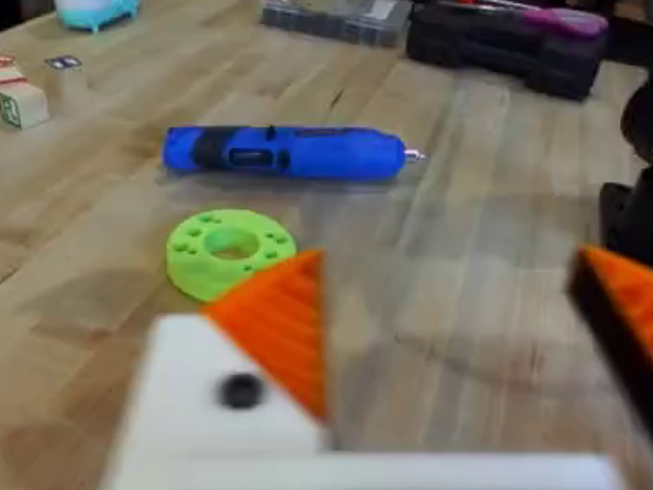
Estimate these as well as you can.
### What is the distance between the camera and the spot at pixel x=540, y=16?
0.781 m or so.

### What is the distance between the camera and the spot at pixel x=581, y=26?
0.757 m or so.

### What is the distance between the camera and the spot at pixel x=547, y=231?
0.524 m or so.

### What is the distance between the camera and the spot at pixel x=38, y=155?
0.523 m or so.

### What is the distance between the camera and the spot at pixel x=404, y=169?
0.578 m or so.

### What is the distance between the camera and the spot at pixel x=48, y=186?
0.490 m or so.

